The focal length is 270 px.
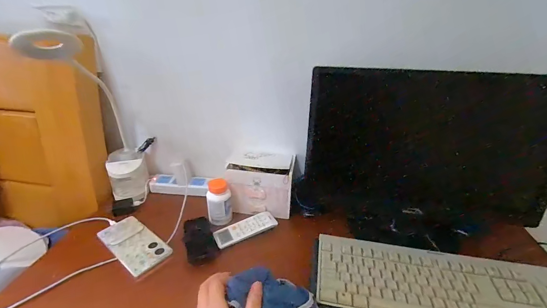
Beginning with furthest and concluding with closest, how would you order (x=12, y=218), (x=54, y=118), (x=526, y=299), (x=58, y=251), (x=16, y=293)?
(x=12, y=218), (x=54, y=118), (x=58, y=251), (x=16, y=293), (x=526, y=299)

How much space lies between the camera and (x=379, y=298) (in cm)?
42.9

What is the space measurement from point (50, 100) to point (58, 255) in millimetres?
320

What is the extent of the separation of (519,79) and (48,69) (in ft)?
2.728

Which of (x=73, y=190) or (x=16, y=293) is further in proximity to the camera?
(x=73, y=190)

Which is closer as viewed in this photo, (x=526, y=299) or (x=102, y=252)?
(x=526, y=299)

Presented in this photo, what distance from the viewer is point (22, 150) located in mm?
684

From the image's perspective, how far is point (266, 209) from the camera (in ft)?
2.010

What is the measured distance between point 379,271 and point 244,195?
309 millimetres

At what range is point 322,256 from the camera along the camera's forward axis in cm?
49.9

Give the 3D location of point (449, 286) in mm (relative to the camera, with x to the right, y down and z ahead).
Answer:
(294, 221, 446)

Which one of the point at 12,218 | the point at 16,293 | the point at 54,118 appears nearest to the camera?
the point at 16,293

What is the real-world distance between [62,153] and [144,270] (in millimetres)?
356

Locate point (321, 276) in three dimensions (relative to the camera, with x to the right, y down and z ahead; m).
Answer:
(0.083, 0.212, 0.463)

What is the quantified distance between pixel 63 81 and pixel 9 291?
0.398 m

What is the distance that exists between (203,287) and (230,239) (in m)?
0.165

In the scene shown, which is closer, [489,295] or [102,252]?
[489,295]

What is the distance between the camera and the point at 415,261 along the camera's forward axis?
1.611ft

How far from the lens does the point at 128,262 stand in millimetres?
494

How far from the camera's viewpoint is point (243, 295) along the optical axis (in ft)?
1.227

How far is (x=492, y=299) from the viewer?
1.397ft

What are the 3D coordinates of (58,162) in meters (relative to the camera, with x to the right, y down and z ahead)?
(-0.502, 0.020, 0.626)

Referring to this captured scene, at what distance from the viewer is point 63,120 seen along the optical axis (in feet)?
1.922
